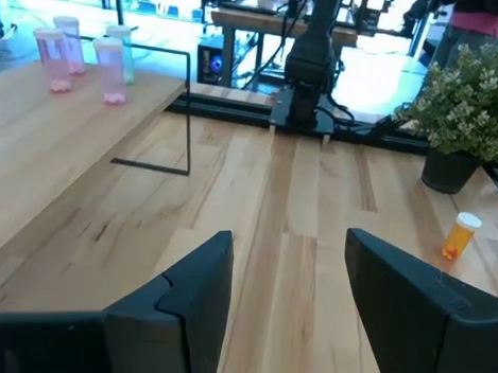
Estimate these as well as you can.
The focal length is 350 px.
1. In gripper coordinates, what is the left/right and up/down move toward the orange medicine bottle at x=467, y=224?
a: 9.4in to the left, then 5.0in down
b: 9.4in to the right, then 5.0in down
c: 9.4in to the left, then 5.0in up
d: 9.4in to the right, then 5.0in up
b
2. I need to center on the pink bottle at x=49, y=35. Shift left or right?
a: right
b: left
b
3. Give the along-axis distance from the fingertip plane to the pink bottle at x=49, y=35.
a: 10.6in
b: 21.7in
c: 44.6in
a
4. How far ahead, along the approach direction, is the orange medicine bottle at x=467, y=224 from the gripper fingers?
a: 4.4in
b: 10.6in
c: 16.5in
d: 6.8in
b
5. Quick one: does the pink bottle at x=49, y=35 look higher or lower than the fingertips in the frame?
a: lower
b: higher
b
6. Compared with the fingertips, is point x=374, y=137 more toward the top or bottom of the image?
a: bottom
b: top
b
